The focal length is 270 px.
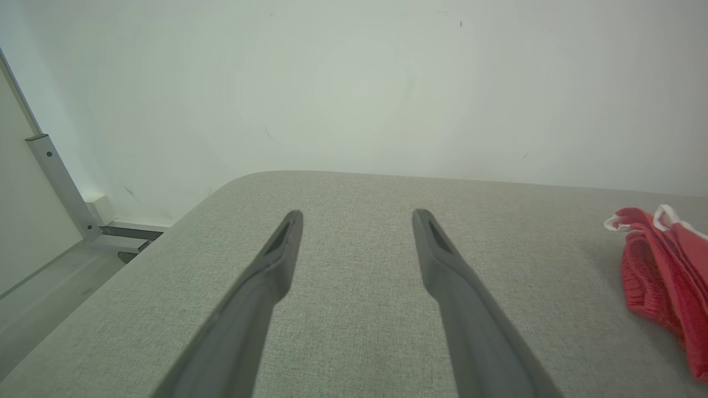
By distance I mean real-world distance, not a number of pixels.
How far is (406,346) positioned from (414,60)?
20.59 inches

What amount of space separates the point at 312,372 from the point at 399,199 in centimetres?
25.3

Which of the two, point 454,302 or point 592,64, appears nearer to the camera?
point 454,302

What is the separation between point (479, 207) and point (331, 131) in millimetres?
383

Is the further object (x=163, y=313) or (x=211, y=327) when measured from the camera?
(x=163, y=313)

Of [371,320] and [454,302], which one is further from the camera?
[371,320]

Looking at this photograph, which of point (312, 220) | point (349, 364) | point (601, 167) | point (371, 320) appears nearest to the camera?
point (349, 364)

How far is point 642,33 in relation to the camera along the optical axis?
1.485 ft

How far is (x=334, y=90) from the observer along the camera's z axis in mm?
572

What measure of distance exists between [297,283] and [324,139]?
441 mm

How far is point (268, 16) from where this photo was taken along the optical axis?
0.522 metres

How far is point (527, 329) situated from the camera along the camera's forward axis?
208mm

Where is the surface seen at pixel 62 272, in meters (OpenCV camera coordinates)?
(-0.825, 0.178, 0.707)

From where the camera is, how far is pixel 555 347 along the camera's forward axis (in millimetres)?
195

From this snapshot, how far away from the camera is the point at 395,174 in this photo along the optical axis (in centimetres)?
64.5

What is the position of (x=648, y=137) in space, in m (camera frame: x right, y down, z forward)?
(0.624, -0.153, 0.533)

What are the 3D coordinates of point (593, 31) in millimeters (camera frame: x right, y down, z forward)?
(440, -329, 464)

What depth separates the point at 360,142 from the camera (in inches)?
24.37

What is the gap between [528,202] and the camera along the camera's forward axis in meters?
0.373

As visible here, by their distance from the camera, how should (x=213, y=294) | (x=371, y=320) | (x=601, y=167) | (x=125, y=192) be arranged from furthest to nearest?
1. (x=125, y=192)
2. (x=601, y=167)
3. (x=213, y=294)
4. (x=371, y=320)

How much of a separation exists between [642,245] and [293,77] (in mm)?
608

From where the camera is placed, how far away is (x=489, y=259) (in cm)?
27.0

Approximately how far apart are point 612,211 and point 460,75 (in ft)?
1.161
